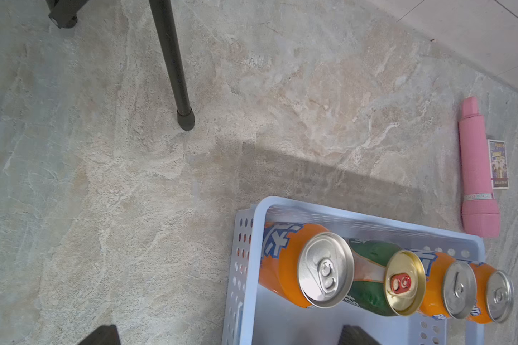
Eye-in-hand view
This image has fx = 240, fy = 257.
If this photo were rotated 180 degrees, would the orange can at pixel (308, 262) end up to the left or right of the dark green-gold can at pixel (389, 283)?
Right.
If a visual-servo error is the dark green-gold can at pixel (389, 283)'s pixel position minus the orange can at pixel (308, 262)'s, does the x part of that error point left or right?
Right.
